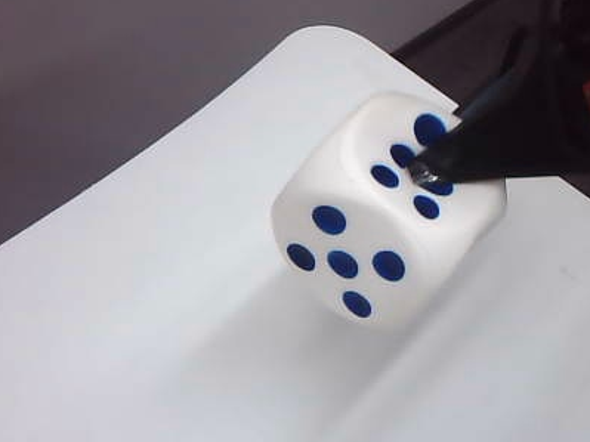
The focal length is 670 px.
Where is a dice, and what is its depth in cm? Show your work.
Position in the image: (371, 240)
Opposite edges: (316, 149), (456, 265)
Size in the image = √((456 - 316)² + (265 - 149)²) = 182 px
True size ≈ 7.4 cm
Depth = focal length × true size / size in the image = 670 × 7.4 / 182 = 27.2 cm
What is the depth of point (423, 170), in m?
0.280
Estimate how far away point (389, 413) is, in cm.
39.9
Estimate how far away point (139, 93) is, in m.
0.946
